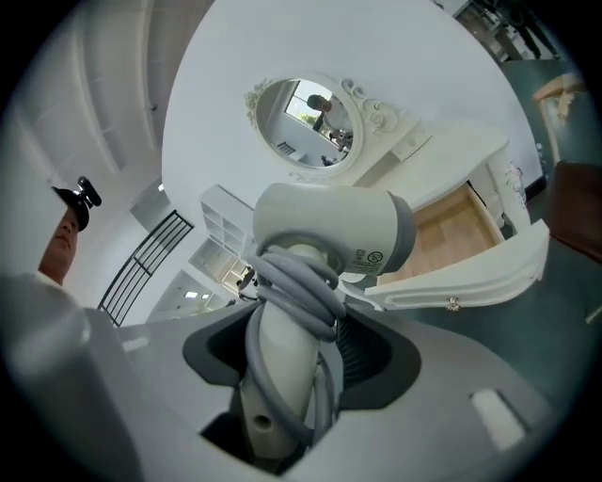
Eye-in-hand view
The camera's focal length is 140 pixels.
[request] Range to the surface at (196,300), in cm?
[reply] 361 centimeters
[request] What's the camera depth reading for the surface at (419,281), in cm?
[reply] 23 centimeters
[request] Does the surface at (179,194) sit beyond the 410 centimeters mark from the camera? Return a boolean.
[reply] false
